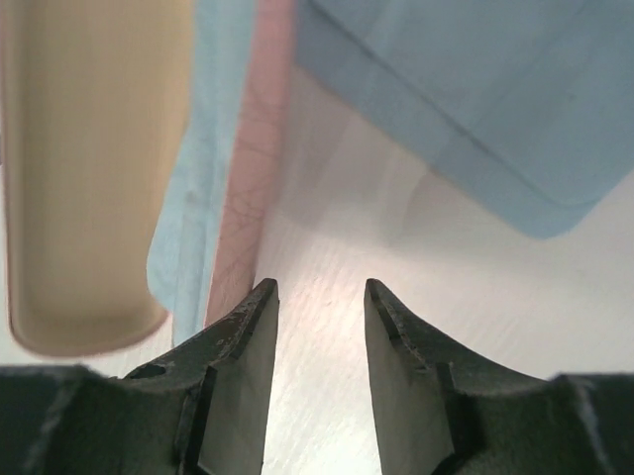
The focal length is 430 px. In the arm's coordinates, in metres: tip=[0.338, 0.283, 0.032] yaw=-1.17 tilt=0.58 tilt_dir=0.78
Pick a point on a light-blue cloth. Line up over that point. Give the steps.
Light-blue cloth: at (533, 93)
Spot straight below the gripper: (335, 258)
Error right in the image: about 0.065 m
Error up in the image: about 0.065 m
Image right, in the arm's axes = (cos(yaw), sin(yaw)) = (cos(-1.17), sin(-1.17)) = (0.390, -0.921)
Image up, in the arm's axes = (-sin(yaw), cos(yaw)) = (0.921, 0.390)
Move = error right * image right + error up * image up = 0.065 * (0.390, -0.921) + 0.065 * (0.921, 0.390) = (0.085, -0.035) m
New position = tip + move = (0.338, 0.283) + (0.085, -0.035) = (0.423, 0.248) m
Distance to move = sqrt(0.085^2 + (-0.035)^2) = 0.092 m
Lined up before the move (within 0.02 m)? 0.092 >= 0.02, so no
